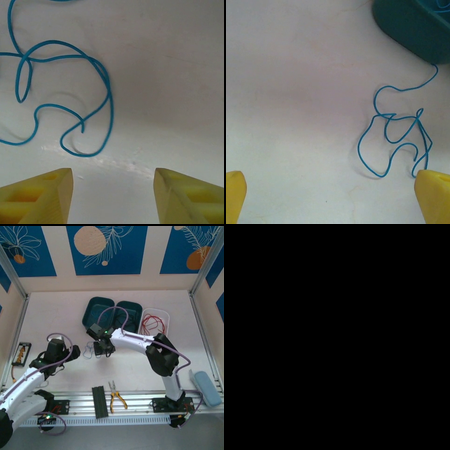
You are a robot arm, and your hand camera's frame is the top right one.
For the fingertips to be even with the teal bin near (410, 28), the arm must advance 161 millimeters.
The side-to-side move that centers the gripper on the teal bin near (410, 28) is 93 millimeters right.
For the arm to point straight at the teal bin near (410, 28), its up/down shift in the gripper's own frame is 68 millimeters up.
